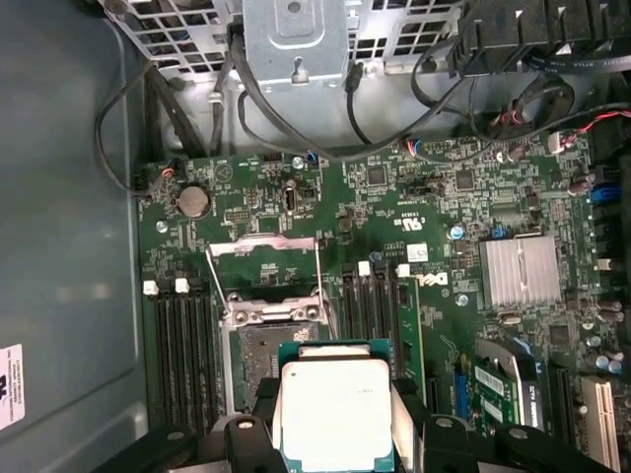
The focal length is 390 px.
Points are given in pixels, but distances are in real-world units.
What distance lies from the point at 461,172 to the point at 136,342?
0.240 m

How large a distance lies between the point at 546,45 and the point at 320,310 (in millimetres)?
188

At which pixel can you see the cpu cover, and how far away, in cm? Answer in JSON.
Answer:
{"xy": [262, 242], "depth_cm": 25.9}

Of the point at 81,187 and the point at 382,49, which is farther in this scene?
the point at 382,49

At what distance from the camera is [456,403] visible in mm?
250

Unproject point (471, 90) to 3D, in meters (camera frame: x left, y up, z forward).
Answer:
(-0.102, 0.097, 0.251)

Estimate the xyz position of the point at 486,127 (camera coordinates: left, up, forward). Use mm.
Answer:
(-115, 75, 257)

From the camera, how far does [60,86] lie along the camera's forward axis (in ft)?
0.645

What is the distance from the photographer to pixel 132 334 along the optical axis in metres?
0.249

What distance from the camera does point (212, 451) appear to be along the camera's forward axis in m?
0.103

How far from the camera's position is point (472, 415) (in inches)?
9.15

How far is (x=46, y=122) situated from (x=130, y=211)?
8.2 cm

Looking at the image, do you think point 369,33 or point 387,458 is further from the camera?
point 369,33

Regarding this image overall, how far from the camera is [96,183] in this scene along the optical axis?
22.2cm

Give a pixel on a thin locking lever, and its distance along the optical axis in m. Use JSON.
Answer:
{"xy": [215, 273], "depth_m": 0.254}

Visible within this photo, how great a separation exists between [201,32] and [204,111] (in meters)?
0.065

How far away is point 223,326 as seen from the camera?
256mm

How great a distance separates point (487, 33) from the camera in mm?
187

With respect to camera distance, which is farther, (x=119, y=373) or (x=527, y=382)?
(x=119, y=373)
